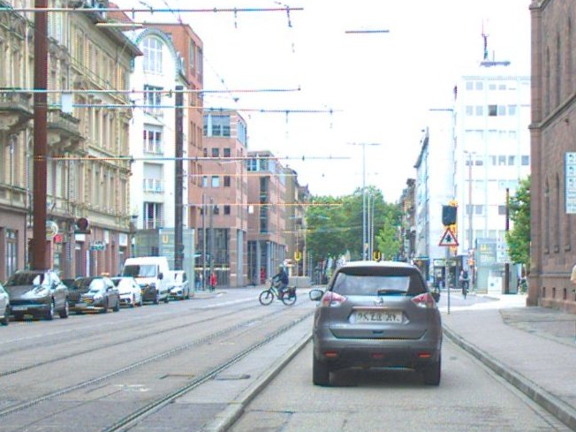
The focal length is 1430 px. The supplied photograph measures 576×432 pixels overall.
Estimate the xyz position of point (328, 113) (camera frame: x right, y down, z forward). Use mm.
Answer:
(1570, -3747, 54983)

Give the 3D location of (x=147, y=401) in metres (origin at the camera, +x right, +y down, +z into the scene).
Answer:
(-1.61, 2.03, 16.47)

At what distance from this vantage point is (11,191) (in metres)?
65.6

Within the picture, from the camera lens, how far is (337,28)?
174ft

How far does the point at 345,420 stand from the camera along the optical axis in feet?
50.0

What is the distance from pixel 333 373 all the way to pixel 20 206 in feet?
163

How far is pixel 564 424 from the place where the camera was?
49.3 ft

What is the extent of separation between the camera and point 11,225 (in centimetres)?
6547

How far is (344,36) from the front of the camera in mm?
53053

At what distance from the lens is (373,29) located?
2084 inches

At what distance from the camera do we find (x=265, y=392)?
1856 cm

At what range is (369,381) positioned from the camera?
20.8 metres

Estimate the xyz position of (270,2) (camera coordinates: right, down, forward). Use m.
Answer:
(-0.42, -5.13, 36.35)
